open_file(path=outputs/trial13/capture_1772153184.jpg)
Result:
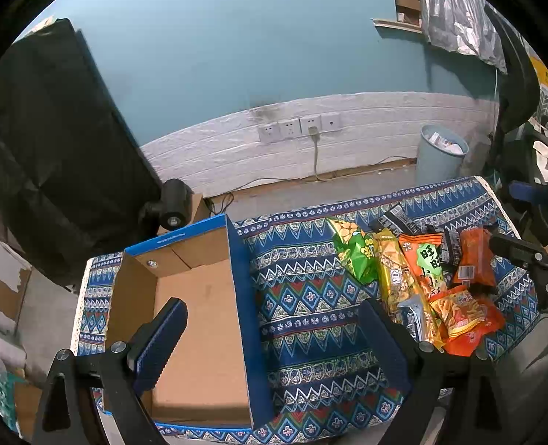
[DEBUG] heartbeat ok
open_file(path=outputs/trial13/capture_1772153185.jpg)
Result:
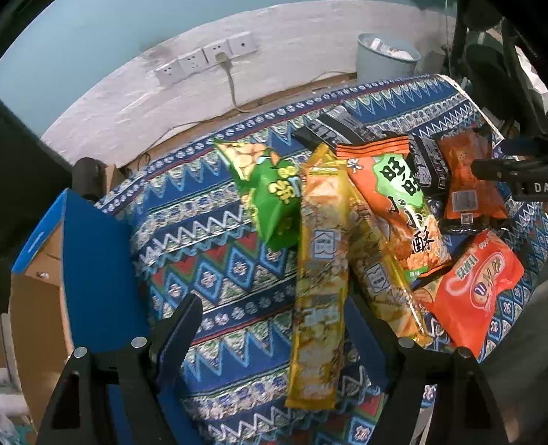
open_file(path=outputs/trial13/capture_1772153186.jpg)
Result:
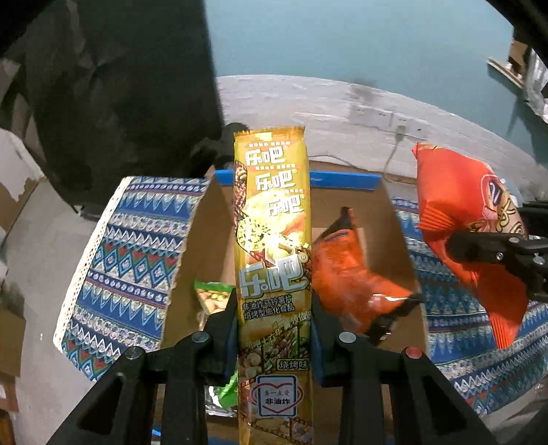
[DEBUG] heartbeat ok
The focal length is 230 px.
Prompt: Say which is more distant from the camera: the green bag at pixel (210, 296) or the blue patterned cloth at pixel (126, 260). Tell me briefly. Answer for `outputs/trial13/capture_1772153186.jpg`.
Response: The blue patterned cloth is deeper.

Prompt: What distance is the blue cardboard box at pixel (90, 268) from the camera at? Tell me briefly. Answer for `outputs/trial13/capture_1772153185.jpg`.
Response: About 15.6 cm from the camera.

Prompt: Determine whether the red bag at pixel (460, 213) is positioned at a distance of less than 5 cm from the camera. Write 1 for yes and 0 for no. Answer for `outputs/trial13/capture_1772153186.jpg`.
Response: 0

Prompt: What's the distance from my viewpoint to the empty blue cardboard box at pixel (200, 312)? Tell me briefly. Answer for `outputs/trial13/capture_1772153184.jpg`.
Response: I'd say 37.2 cm.

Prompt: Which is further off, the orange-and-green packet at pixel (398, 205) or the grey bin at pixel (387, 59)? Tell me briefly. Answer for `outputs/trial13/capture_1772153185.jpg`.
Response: The grey bin is the more distant one.

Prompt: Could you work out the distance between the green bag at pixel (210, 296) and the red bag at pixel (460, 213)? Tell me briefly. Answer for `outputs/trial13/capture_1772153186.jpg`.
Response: approx 21.5 cm

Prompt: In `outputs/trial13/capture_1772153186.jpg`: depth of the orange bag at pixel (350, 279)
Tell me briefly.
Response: It's 19.0 cm away.

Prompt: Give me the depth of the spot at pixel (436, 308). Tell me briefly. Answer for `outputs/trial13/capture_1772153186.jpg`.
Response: 25.7 cm from the camera.

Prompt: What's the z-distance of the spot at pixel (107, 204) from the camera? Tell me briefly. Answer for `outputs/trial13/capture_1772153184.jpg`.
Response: I'd estimate 60.8 cm.

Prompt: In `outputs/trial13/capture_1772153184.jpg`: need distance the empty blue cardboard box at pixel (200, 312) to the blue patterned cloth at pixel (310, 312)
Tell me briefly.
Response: About 19.8 cm apart.

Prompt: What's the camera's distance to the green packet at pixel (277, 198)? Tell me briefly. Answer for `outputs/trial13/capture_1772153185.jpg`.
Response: Roughly 18.9 cm.

